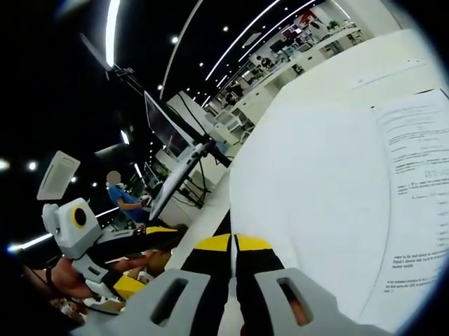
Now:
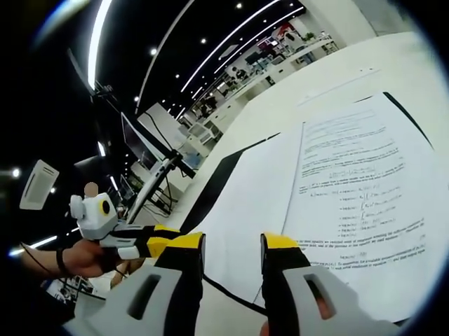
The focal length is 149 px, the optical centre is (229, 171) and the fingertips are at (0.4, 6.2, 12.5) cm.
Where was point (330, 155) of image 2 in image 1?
[419, 150]
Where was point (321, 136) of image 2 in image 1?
[402, 126]
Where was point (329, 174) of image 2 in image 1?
[424, 172]
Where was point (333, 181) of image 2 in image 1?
[429, 181]
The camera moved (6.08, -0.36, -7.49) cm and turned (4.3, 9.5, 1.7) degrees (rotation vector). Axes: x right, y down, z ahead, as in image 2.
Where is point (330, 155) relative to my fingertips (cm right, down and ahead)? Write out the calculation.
In image 1: (419, 150)
Lens distortion: too large to triangulate
Depth: about 15.8 cm
Right of the camera: about 12.9 cm
Down from the camera: about -2.0 cm
From the fingertips = (right, down, depth) - fingertips = (12.9, -2.0, 15.8) - (0.4, 6.2, 12.5) = (12.5, -8.2, 3.3) cm
Would the fingertips close on that exact spot? no
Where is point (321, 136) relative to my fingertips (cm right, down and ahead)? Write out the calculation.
In image 1: (402, 126)
Lens distortion: too large to triangulate
Depth: about 19.3 cm
Right of the camera: about 14.1 cm
Down from the camera: about -5.4 cm
From the fingertips = (right, down, depth) - fingertips = (14.1, -5.4, 19.3) - (0.4, 6.2, 12.5) = (13.7, -11.6, 6.8) cm
Would the fingertips close on that exact spot? no
